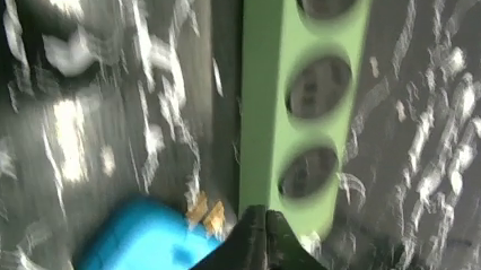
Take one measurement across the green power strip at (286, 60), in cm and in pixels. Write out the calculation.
True size ≈ 5.4 cm
Endpoints: (243, 59), (361, 62)
Apparent size = √((361 - 243)² + (62 - 59)²) = 118 px
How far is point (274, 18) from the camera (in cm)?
17.0
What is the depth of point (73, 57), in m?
0.158
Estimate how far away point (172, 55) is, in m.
0.180
